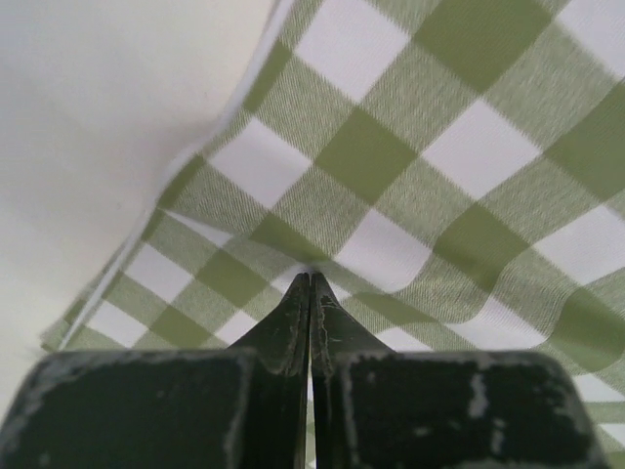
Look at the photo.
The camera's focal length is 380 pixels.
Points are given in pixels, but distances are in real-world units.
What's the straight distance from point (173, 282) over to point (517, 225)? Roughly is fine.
141mm
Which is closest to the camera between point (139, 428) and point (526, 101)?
Point (139, 428)
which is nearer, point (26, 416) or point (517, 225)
Point (26, 416)
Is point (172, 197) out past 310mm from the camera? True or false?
False
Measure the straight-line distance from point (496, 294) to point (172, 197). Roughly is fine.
126mm
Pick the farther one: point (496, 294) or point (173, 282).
Point (173, 282)
